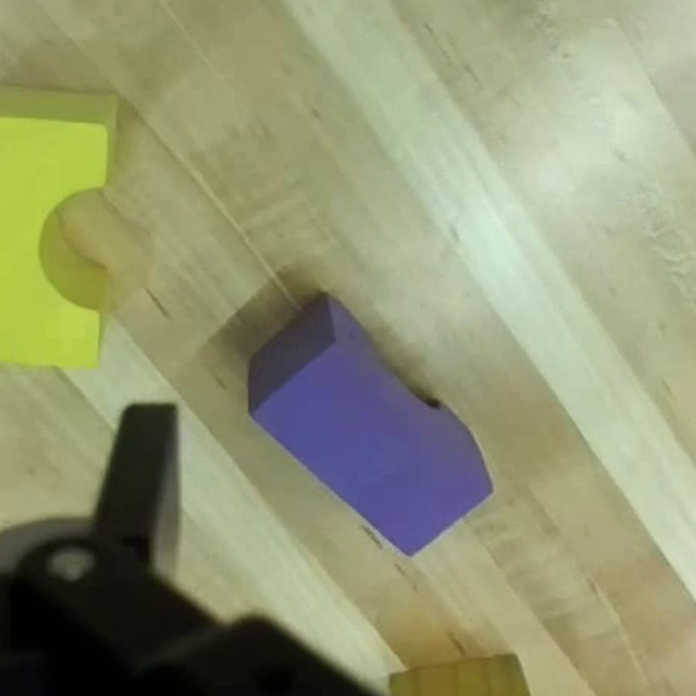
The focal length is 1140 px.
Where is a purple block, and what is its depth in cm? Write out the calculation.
Position in the image: (374, 434)
Edge pixels: (270, 336), (460, 522)
Size in the image = sqrt((460 - 270)**2 + (522 - 336)**2) = 266 px
Real size ~ 8.5 cm
Distance from the camera = focal length * real size / size in the image = 1140 * 8.5 / 266 = 36.4 cm
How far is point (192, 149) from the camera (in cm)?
35.4
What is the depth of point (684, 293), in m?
0.380
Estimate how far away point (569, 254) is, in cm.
37.2
